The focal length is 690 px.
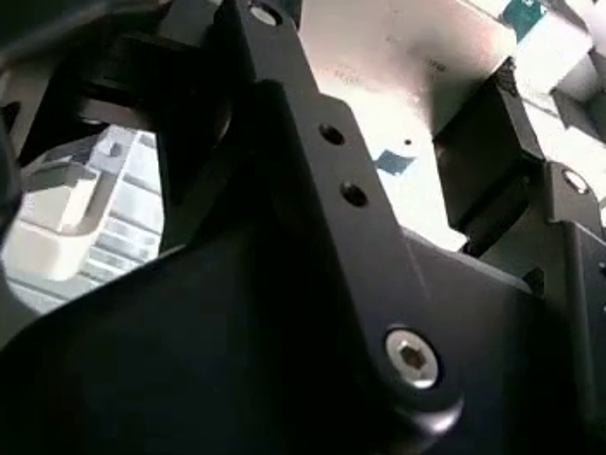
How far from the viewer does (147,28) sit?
0.343 ft

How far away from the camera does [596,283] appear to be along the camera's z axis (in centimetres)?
9.8

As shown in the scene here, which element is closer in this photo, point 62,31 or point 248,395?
point 248,395

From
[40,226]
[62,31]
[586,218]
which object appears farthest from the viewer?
[40,226]

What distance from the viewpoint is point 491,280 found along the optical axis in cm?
9.8

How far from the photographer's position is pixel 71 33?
90mm

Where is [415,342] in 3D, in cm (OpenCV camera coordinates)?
(1.2, 1.2, 7.1)

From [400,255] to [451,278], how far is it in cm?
1.7

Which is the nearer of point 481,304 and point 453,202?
point 481,304

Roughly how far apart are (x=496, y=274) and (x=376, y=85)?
60mm

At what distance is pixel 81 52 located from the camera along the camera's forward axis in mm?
99

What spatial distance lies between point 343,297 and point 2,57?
0.05 meters

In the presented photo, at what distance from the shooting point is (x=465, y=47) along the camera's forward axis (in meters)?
0.14

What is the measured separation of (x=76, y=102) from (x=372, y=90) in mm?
67

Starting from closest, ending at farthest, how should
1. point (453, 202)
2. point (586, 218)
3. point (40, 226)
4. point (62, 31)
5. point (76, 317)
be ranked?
point (76, 317) < point (62, 31) < point (586, 218) < point (453, 202) < point (40, 226)

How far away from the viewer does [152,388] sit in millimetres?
63

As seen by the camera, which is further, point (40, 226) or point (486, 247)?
point (40, 226)

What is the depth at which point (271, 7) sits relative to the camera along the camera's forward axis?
0.11 meters

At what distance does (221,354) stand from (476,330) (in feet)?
0.12

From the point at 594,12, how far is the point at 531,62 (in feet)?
0.54

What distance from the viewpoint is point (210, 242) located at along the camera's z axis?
0.08m

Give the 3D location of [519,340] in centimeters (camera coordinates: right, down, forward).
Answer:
(2.9, 1.5, 9.1)

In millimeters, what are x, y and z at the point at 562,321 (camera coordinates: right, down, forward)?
(35, 13, 92)
